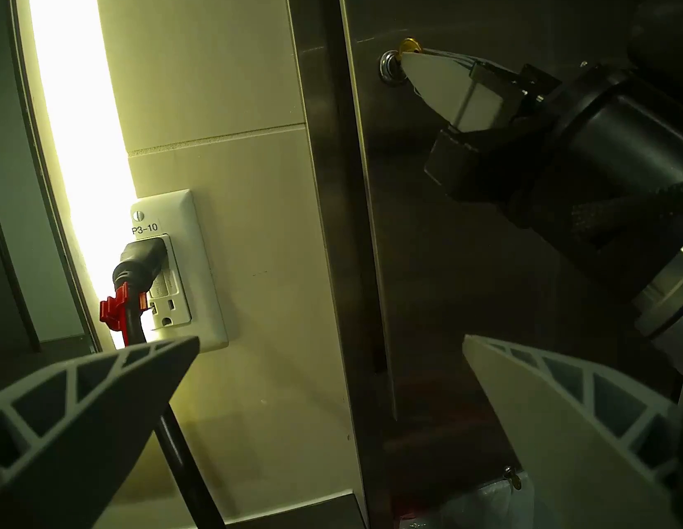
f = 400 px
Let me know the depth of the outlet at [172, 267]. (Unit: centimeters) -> Estimated at 27.1 cm.
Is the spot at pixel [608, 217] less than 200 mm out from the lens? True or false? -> True
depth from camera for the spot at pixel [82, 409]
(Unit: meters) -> About 0.067 m.
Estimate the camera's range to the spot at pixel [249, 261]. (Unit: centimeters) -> It's roughly 28.8 cm from the lens.
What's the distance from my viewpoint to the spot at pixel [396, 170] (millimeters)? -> Close to 292 mm.
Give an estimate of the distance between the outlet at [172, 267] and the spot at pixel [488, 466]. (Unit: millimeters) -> Best guess: 471 mm.
